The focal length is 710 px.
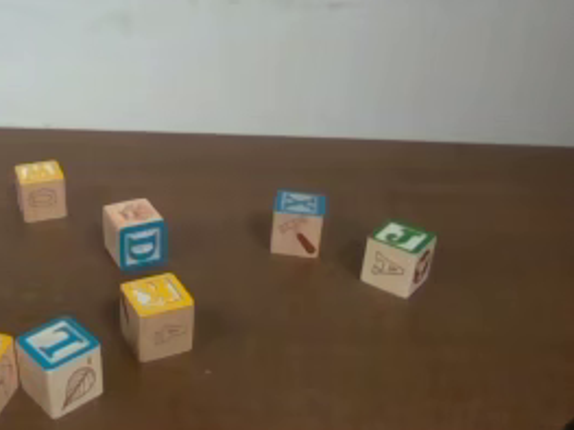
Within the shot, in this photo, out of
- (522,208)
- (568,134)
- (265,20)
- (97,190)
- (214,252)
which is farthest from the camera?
(568,134)

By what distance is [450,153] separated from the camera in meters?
0.639

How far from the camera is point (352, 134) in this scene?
65.4 centimetres

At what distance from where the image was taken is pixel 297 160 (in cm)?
60.0

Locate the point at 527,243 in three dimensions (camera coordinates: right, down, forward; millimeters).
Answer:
(155, 19, 512)

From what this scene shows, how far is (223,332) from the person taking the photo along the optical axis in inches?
15.38

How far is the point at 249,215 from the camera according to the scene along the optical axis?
1.682 ft

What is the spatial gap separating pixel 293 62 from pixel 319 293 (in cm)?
25.1

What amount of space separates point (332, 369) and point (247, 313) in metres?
0.062

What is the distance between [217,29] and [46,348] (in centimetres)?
35.5

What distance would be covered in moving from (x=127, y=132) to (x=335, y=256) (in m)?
0.251

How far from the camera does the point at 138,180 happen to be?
1.782 ft

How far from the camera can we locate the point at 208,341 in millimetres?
383

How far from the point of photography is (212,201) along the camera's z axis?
1.721 feet

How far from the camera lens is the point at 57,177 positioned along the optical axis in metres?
0.471

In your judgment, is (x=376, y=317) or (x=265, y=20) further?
(x=265, y=20)

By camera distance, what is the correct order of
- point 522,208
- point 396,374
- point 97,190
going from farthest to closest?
point 522,208 > point 97,190 > point 396,374

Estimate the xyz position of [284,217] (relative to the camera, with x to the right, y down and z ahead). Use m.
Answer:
(-0.003, 0.001, 0.459)

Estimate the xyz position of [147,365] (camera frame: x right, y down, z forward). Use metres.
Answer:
(-0.072, 0.078, 0.359)

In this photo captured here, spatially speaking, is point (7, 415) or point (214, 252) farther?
point (214, 252)

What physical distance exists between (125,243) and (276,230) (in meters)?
0.098

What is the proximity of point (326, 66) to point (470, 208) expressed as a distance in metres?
0.170

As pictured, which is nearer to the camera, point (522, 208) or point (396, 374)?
point (396, 374)
